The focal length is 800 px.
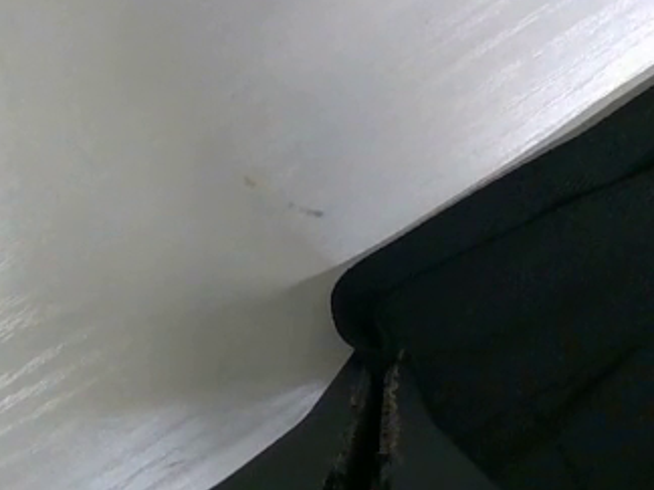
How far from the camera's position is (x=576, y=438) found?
6.39 inches

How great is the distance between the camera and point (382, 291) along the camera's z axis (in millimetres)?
149

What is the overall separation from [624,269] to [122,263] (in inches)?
3.79

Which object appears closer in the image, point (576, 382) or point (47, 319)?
point (47, 319)

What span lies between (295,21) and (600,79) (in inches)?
2.36

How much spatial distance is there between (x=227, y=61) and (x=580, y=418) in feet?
0.331

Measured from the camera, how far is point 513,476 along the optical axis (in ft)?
0.530

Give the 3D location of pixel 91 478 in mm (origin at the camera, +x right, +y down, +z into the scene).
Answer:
(-43, 43, 148)

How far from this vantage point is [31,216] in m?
0.132

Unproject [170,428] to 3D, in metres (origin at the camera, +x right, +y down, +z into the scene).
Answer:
(-0.029, 0.034, 0.149)

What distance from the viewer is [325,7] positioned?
0.133 m

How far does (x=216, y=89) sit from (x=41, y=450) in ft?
0.232

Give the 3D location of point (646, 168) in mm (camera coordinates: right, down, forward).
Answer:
(64, -16, 154)

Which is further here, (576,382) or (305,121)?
(576,382)

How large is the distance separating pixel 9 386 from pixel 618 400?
0.389 feet

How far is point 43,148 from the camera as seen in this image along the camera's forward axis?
12.9 centimetres

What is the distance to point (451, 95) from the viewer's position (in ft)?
0.468

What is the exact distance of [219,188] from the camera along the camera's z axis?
5.42 inches

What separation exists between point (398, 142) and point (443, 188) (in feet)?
0.042

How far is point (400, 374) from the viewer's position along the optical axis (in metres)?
0.130

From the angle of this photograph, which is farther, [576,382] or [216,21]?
[576,382]
